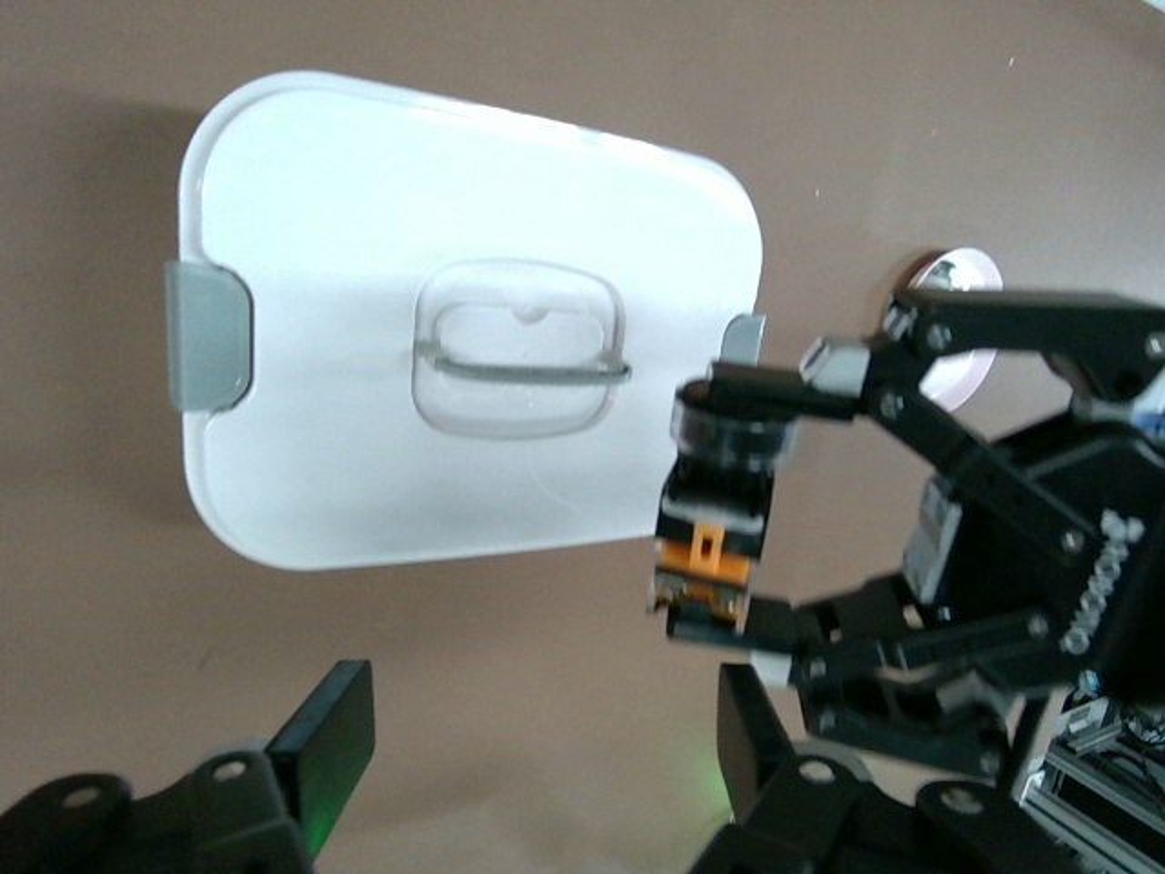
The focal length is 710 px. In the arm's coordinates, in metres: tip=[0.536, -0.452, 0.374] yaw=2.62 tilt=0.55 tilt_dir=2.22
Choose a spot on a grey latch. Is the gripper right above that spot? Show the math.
Grey latch: pixel (208, 299)
Where the gripper would land: (344, 458)
Gap right in the picture ≈ -0.050 m
Gap up in the picture ≈ 0.083 m
Picture right, in the arm's axes = (cos(yaw), sin(yaw)) = (cos(2.62), sin(2.62)) = (-0.867, 0.498)
Picture up, in the arm's axes = (-sin(yaw), cos(yaw)) = (-0.498, -0.867)
Move = gap right × picture right + gap up × picture up = -0.050 × (-0.867, 0.498) + 0.083 × (-0.498, -0.867) = (0.002, -0.097) m
Target = tip + move = (0.536, -0.452) + (0.002, -0.097) = (0.538, -0.549) m
Distance to move = √(0.002² + (-0.097)²) = 0.097 m
Lined up (within 0.02 m)? 0.097 ≥ 0.02, so no
